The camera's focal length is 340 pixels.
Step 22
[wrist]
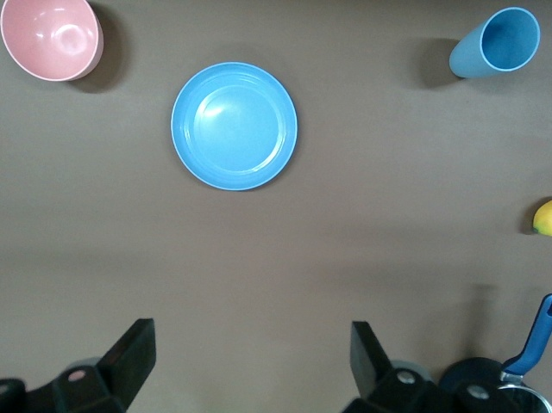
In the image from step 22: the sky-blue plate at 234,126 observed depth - 21 inches
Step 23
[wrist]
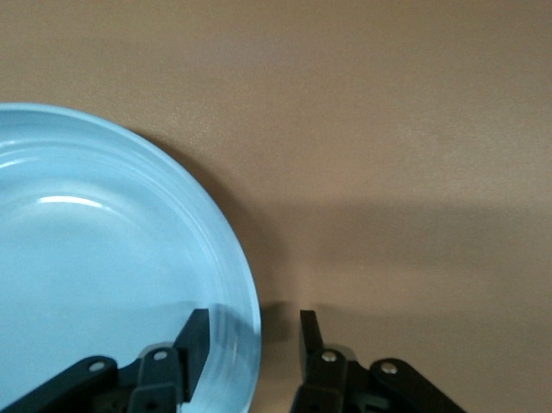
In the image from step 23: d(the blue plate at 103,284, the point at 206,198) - 3 inches
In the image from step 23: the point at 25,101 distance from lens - 6 inches
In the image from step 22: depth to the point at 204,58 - 21 inches
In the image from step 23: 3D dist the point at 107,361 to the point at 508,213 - 7 inches
